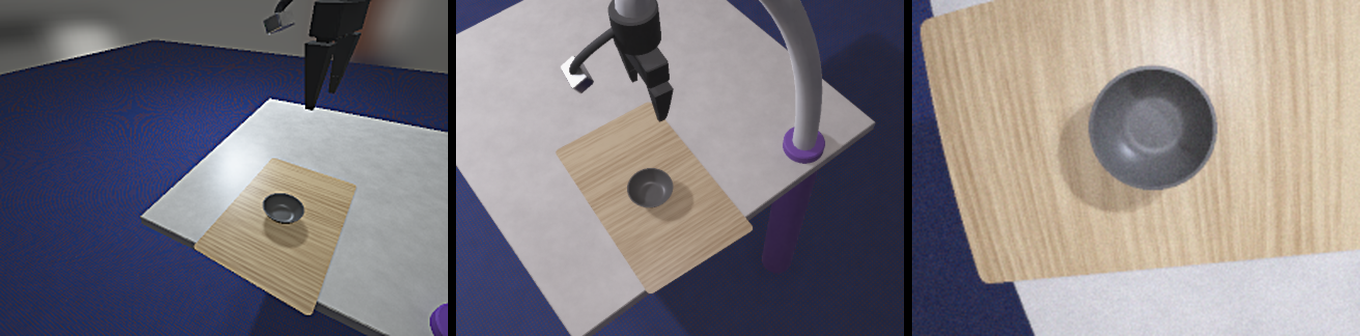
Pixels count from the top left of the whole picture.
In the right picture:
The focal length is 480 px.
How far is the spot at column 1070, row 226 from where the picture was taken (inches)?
roughly 16.5 in
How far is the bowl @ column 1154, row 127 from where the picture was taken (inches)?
roughly 15.1 in
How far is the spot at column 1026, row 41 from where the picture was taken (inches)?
roughly 14.9 in
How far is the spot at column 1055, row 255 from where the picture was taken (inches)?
roughly 16.9 in
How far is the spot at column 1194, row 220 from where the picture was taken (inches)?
roughly 16.0 in
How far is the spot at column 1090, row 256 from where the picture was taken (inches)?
roughly 16.8 in
